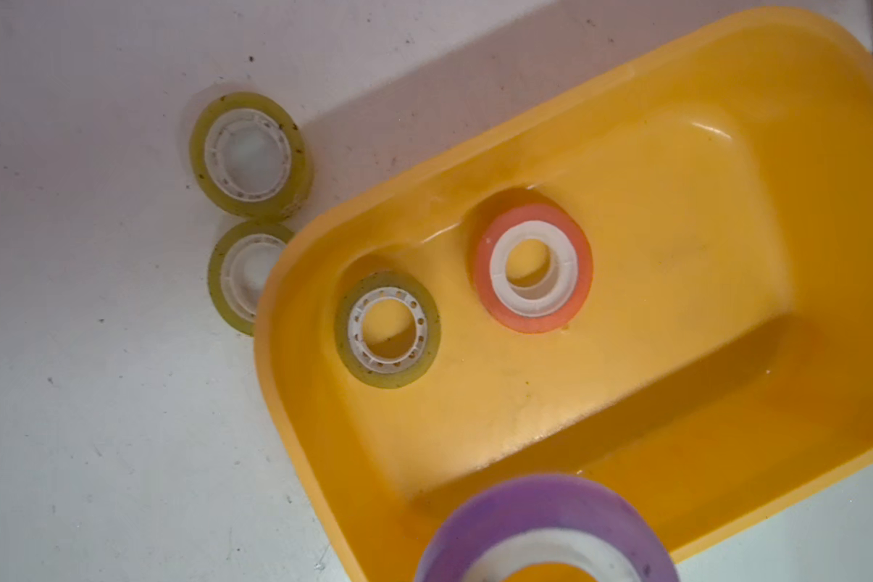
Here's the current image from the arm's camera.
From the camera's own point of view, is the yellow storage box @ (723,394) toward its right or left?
right
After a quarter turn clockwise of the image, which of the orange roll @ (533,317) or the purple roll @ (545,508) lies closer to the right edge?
the orange roll
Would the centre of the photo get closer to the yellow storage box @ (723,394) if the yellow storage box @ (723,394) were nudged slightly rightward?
no
